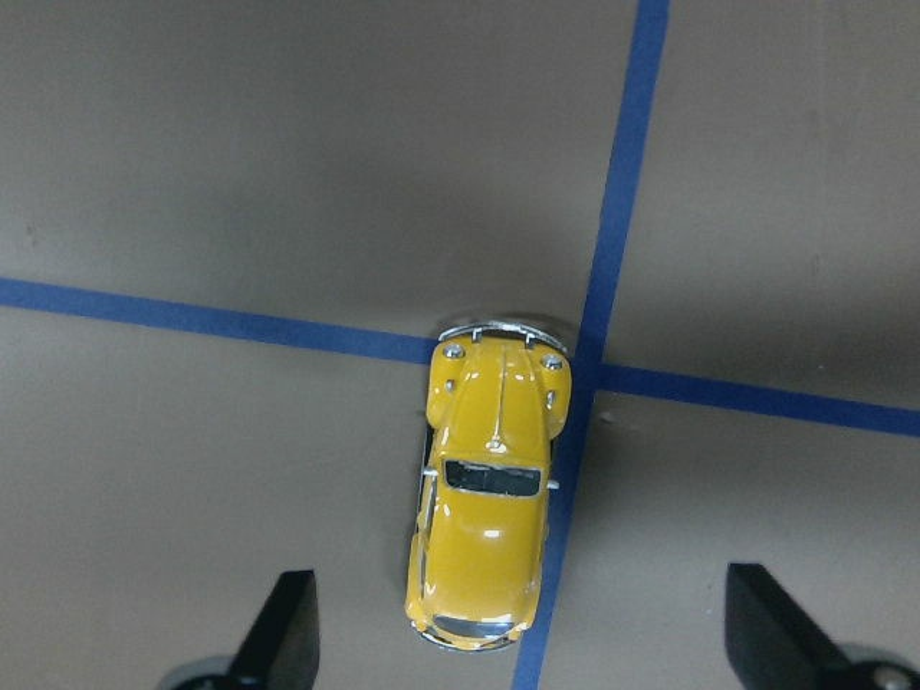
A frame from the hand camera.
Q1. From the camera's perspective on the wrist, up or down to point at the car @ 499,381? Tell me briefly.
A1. From the wrist cam's viewpoint, getting the tool on the car @ 499,381 means going up.

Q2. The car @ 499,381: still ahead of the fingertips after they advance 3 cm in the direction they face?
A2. yes

